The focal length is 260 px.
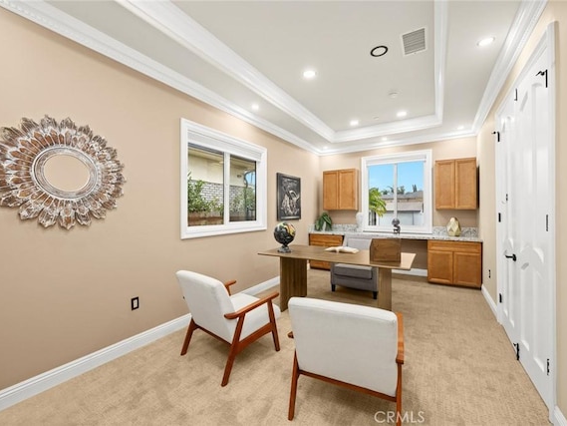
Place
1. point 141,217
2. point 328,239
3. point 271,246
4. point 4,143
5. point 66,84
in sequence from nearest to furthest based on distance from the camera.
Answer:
point 4,143 < point 66,84 < point 141,217 < point 271,246 < point 328,239

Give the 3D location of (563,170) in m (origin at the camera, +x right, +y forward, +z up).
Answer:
(1.60, 1.47, 0.24)

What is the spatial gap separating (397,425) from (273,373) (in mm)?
960

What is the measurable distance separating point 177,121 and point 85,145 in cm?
101

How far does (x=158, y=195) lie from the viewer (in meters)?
2.72

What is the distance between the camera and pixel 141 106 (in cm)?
256

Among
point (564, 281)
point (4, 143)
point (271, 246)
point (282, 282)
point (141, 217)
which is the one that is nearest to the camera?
point (564, 281)

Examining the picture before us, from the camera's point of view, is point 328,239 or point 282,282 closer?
point 282,282

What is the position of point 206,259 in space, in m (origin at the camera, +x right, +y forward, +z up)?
(-0.97, 3.26, -0.59)

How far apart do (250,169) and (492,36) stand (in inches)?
126

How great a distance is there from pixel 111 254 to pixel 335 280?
3.00 meters

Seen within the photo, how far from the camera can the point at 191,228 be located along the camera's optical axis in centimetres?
314

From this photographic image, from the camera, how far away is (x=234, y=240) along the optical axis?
3.71 metres

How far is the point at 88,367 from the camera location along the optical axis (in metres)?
2.13

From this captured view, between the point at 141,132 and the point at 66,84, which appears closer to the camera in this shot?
the point at 66,84

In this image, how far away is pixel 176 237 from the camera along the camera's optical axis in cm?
290

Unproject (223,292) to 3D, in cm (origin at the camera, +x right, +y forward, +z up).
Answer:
(-45, 195, -60)

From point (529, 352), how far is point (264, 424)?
6.74 ft

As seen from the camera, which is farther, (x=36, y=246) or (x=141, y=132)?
(x=141, y=132)

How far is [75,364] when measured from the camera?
2.06 metres

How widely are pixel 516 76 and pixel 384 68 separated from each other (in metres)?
1.25

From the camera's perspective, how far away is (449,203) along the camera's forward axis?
4631mm

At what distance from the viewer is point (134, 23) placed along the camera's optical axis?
2075 mm
